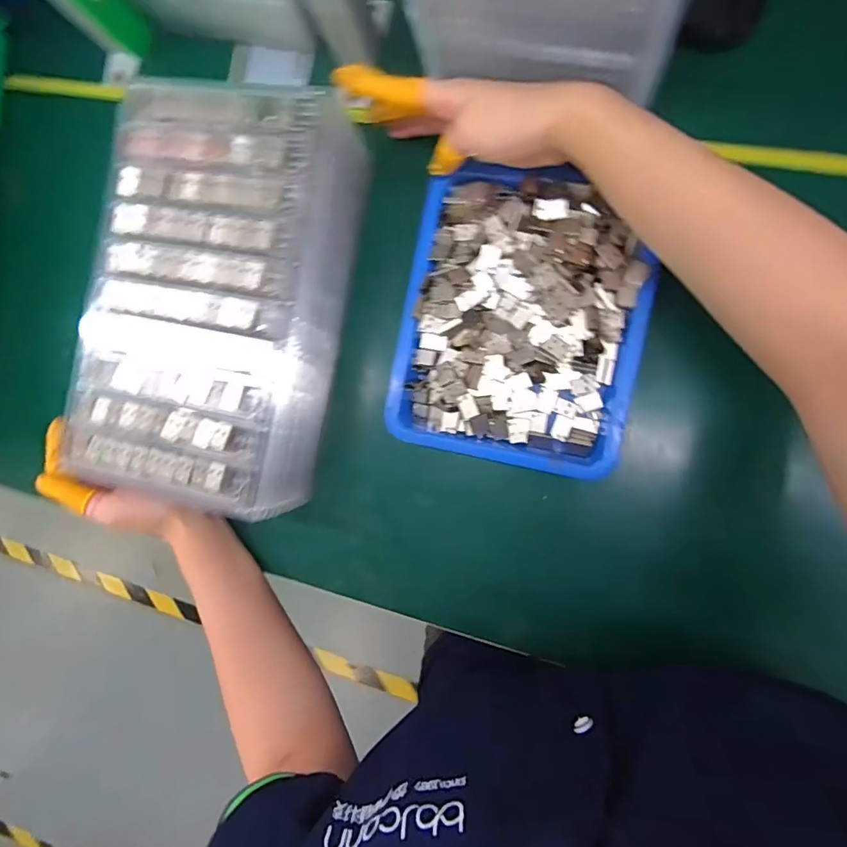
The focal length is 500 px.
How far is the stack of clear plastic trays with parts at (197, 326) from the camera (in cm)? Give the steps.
Endpoints: (254, 85), (180, 504)
Actual span ~ 32.5 cm
Apparent span = sqrt((254 - 180)**2 + (504 - 85)**2) = 425 px
Distance = focal length * actual span / apparent span = 500 * 32.5 / 425 = 38.2 cm
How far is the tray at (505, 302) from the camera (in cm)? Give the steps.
Endpoints: (564, 166), (503, 464)
Actual span ~ 22.5 cm
Apparent span = sqrt((564 - 503)**2 + (464 - 166)**2) = 304 px
Distance = focal length * actual span / apparent span = 500 * 22.5 / 304 = 37.0 cm
